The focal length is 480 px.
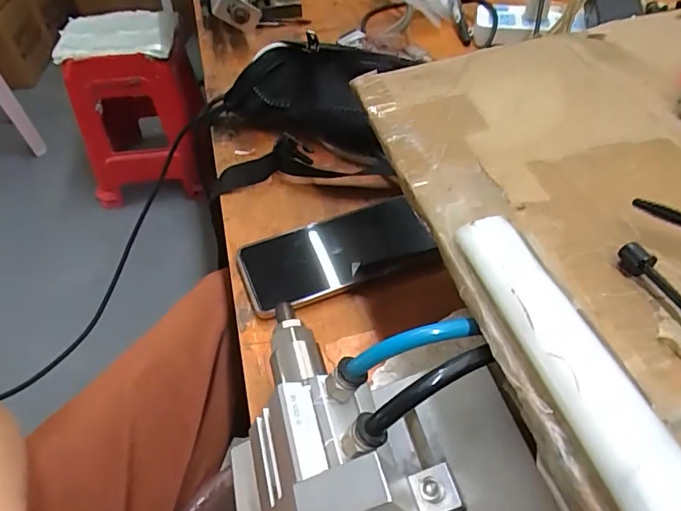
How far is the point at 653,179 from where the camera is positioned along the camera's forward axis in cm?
24.7

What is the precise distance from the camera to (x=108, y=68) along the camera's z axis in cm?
130.4

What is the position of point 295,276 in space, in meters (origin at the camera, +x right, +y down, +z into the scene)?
(-0.038, 0.018, 0.409)

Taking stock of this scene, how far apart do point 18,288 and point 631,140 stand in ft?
7.765

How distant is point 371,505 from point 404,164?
177mm

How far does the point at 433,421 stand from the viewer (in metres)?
0.256

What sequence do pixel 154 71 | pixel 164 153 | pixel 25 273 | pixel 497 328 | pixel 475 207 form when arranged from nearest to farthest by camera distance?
1. pixel 497 328
2. pixel 475 207
3. pixel 154 71
4. pixel 164 153
5. pixel 25 273

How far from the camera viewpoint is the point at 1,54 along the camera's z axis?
7.200 feet

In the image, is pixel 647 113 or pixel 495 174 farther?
pixel 647 113

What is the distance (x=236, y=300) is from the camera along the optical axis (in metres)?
0.387

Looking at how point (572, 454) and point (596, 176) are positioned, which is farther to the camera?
point (596, 176)

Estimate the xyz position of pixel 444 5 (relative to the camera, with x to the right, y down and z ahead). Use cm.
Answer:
(15.1, -36.2, 70.2)

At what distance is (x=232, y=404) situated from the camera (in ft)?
1.512

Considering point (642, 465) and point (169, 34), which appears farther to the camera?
point (169, 34)

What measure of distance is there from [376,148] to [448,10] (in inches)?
14.00

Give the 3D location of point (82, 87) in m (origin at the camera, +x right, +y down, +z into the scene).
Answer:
(-0.715, -0.464, 1.316)

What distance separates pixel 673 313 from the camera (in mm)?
196

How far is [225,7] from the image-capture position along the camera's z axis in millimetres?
634

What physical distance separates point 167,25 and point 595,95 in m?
1.419

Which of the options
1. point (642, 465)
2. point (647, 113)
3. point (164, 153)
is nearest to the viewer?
point (642, 465)

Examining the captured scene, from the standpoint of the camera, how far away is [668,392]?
0.574 feet

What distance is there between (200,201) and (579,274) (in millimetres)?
1512

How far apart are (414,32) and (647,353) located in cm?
59.9
